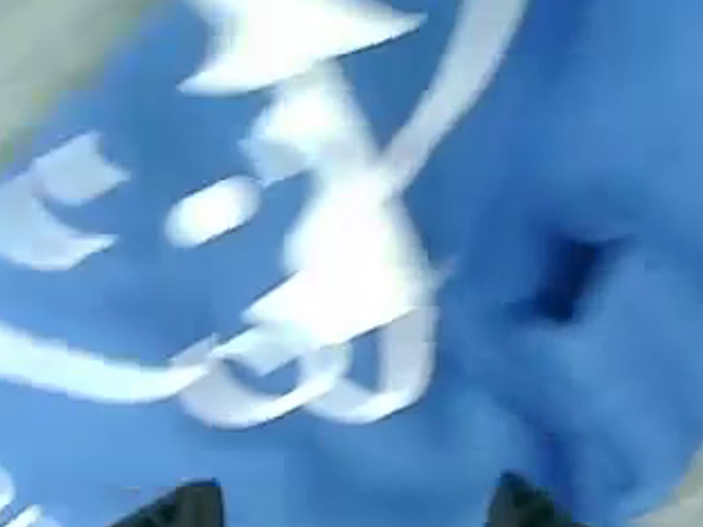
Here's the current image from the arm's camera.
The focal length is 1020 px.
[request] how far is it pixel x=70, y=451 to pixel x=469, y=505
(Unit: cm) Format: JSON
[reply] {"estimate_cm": 8.4}
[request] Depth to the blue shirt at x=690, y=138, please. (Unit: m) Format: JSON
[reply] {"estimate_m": 0.200}
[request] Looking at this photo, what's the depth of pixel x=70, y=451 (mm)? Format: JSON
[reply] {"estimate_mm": 205}
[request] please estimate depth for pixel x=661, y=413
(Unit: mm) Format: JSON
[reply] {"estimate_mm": 206}
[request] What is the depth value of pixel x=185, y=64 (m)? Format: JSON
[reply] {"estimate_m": 0.190}
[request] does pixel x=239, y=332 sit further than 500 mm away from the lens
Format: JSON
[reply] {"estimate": false}
